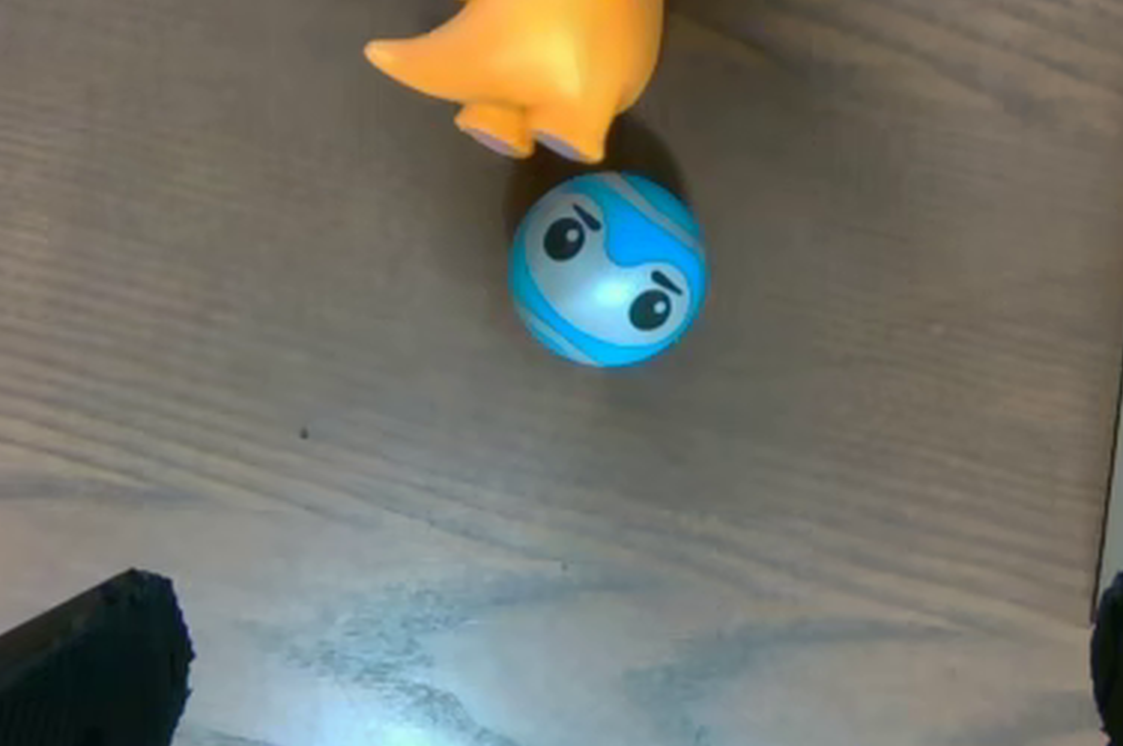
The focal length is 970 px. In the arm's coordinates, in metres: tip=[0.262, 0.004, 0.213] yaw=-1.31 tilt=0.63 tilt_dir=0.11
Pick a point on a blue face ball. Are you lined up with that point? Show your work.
Blue face ball: pixel (604, 258)
Spot straight below the gripper: (550, 503)
Error right in the picture ≈ 0.011 m
Error up in the picture ≈ 0.069 m
Picture right, in the arm's axes = (cos(yaw), sin(yaw)) = (cos(-1.31), sin(-1.31)) = (0.258, -0.966)
Picture up, in the arm's axes = (-sin(yaw), cos(yaw)) = (0.966, 0.258)
Move = error right × picture right + error up × picture up = 0.011 × (0.258, -0.966) + 0.069 × (0.966, 0.258) = (0.069, 0.007) m
Goal = tip + move = (0.262, 0.004) + (0.069, 0.007) = (0.331, 0.011) m
Distance to move = √(0.069² + 0.007²) = 0.069 m
Lined up (within 0.02 m)? 0.069 ≥ 0.02, so no
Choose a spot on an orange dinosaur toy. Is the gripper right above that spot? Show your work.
Orange dinosaur toy: pixel (545, 49)
Spot straight below the gripper: (550, 503)
Error right in the picture ≈ -0.006 m
Error up in the picture ≈ 0.130 m
Picture right, in the arm's axes = (cos(yaw), sin(yaw)) = (cos(-1.31), sin(-1.31)) = (0.258, -0.966)
Picture up, in the arm's axes = (-sin(yaw), cos(yaw)) = (0.966, 0.258)
Move = error right × picture right + error up × picture up = -0.006 × (0.258, -0.966) + 0.130 × (0.966, 0.258) = (0.124, 0.039) m
Goal = tip + move = (0.262, 0.004) + (0.124, 0.039) = (0.386, 0.043) m
Distance to move = √(0.124² + 0.039²) = 0.130 m
Lined up (within 0.02 m)? 0.130 ≥ 0.02, so no
